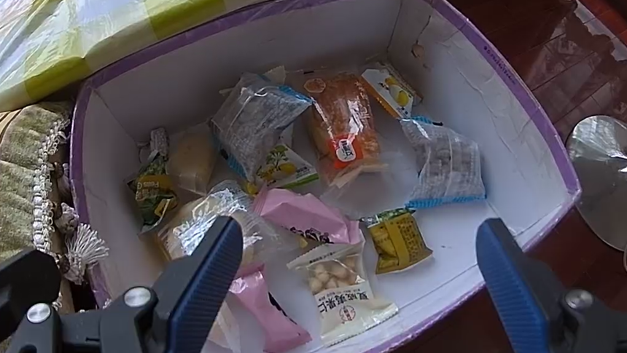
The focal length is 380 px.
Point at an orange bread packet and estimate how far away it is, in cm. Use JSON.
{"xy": [346, 127], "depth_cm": 30.7}
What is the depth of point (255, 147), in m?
0.285
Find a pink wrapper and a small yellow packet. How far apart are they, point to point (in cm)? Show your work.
Pink wrapper: at (309, 216), depth ~ 27.1 cm
Small yellow packet: at (397, 238), depth ~ 28.9 cm
Difference in the image plane ~ 7.1 cm
Depth difference = 28.9 - 27.1 = 1.8 cm
Distance = sqrt(difference in the image plane**2 + depth difference**2) = sqrt(7.1**2 + 1.8**2) = 7.3 cm
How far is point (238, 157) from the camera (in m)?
0.287
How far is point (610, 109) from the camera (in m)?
1.129
